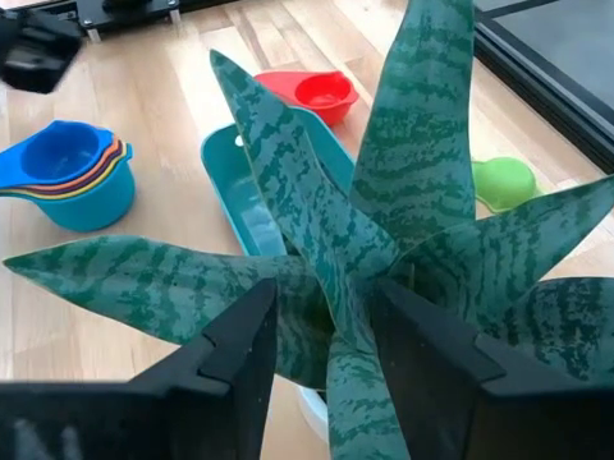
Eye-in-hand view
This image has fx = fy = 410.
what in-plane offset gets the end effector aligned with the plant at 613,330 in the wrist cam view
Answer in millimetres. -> 81 mm to the right and 13 mm down to line up with the plant at 613,330.
